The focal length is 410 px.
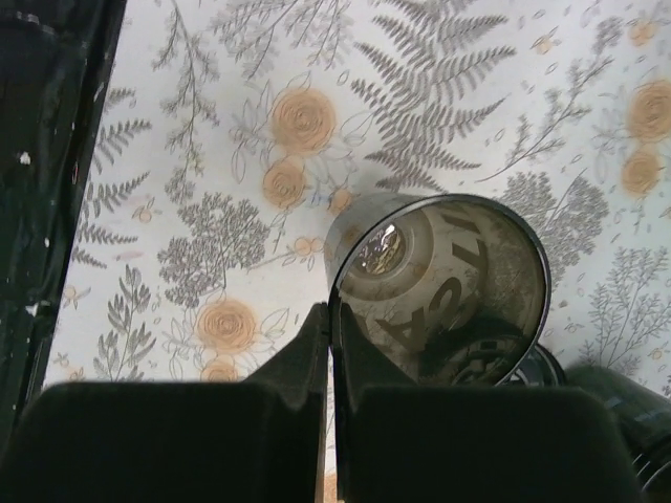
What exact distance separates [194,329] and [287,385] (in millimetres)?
228

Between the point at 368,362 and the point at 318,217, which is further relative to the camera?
the point at 318,217

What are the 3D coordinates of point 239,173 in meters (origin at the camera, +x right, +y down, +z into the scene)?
(-0.061, -0.052, 0.260)

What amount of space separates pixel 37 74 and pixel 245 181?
13.2cm

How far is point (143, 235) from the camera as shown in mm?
264

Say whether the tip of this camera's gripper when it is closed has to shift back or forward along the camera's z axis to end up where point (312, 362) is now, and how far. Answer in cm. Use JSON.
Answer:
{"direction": "back", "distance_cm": 6.0}

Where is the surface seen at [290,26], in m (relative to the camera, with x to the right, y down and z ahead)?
(-0.026, -0.135, 0.241)

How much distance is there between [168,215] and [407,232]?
15.2 cm

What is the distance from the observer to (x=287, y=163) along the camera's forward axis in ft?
0.858

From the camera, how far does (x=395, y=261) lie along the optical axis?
0.220m

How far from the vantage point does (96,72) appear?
0.238m

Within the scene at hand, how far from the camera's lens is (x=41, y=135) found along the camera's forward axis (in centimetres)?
24.4

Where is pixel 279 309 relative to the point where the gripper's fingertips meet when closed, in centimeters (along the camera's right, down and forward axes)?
(-3.8, 1.8, 13.8)

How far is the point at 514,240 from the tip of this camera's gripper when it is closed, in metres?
0.078

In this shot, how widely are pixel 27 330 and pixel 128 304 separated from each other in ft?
0.232

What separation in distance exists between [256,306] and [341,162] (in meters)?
0.113

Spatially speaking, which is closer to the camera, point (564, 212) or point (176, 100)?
point (176, 100)

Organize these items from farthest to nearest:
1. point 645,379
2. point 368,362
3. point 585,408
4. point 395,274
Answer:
point 645,379 > point 395,274 > point 368,362 > point 585,408

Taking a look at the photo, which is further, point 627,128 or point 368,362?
point 627,128

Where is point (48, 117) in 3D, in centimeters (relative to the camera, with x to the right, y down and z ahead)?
(-17.1, -8.2, 24.2)

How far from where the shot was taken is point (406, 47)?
0.821 ft

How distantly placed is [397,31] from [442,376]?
0.202 metres

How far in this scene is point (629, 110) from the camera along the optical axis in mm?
275

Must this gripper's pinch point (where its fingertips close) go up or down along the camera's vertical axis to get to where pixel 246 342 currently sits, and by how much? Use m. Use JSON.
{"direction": "down", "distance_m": 0.042}

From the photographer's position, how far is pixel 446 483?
0.029 m

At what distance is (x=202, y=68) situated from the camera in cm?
24.2

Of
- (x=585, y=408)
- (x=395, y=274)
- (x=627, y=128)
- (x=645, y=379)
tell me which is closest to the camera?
(x=585, y=408)
